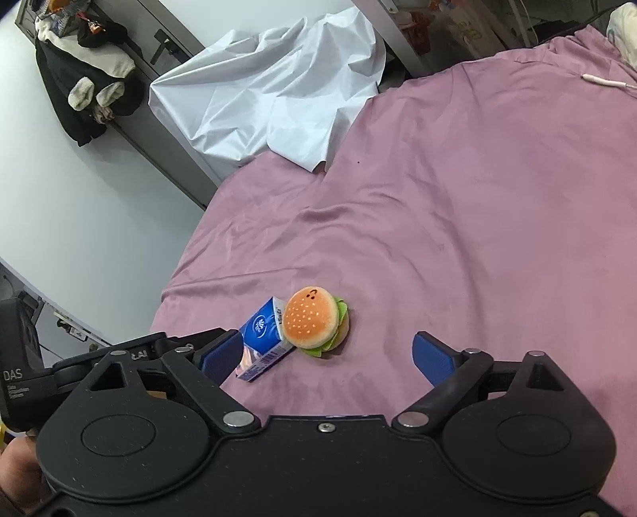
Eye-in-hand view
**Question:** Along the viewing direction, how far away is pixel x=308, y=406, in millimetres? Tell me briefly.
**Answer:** The depth of pixel x=308, y=406 is 213 millimeters.

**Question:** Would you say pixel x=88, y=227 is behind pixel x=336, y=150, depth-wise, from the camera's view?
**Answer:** Yes

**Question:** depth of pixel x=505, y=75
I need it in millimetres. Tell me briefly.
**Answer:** The camera sees pixel x=505, y=75 at a depth of 294 millimeters.

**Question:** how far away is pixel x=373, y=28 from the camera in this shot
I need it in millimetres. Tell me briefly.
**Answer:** The distance from the camera to pixel x=373, y=28 is 459 millimeters.

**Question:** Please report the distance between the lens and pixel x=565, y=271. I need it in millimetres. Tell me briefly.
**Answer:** By my estimate, pixel x=565, y=271 is 146 millimeters from the camera.

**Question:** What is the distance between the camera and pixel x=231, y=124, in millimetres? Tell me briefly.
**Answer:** The range from the camera to pixel x=231, y=124 is 666 millimeters.

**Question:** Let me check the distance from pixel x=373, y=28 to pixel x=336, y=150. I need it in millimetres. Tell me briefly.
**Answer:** From pixel x=373, y=28 to pixel x=336, y=150 it is 327 millimeters.

